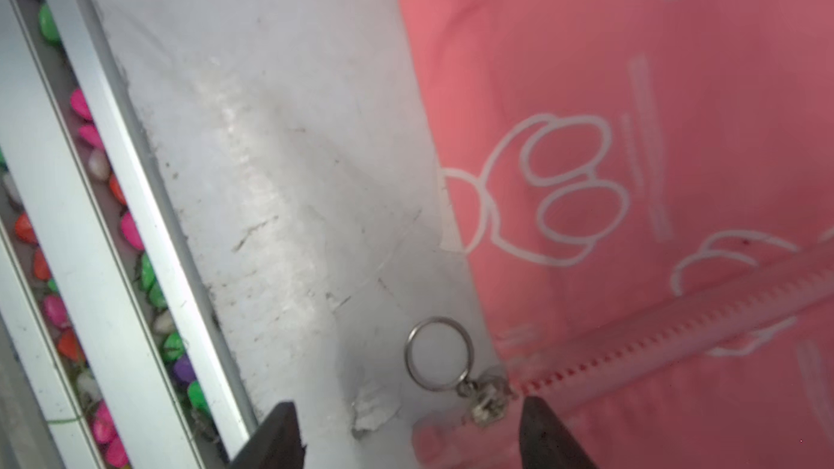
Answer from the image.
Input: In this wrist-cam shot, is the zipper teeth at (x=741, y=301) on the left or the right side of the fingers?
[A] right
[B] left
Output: A
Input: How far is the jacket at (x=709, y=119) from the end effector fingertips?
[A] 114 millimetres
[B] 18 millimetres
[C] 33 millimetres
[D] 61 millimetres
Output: A
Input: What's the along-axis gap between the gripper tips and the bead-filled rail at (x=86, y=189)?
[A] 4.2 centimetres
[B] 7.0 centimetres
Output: A
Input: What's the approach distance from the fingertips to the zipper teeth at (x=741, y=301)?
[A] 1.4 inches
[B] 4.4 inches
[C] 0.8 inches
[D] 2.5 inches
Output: A
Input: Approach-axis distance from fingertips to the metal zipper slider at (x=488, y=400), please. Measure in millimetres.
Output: 23 millimetres.
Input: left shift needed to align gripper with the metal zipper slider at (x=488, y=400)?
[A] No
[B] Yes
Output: A
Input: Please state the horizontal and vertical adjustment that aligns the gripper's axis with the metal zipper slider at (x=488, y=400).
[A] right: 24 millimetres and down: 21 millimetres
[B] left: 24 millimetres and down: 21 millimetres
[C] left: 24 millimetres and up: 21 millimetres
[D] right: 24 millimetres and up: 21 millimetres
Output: A
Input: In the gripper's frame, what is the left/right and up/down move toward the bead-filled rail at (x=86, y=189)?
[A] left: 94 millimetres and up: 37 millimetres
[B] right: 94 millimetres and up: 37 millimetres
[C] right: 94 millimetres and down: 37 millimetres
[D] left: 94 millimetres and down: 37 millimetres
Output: A
